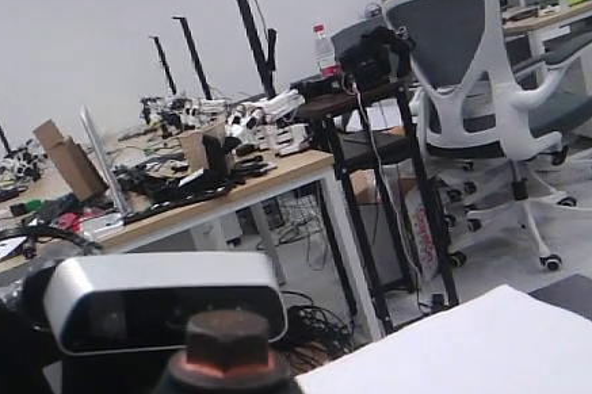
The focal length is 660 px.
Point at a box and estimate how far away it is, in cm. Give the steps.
Pixel: (67, 155)
Edge pixels: (45, 122), (94, 195)
Size in the image = √((94 − 45)² + (195 − 122)²) = 88 px
Physical size ≈ 29.2 cm
Distance = focal length × physical size / size in the image = 660 × 29.2 / 88 = 219.0 cm
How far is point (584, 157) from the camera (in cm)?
318.1
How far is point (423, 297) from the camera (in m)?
2.400
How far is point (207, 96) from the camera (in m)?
3.435
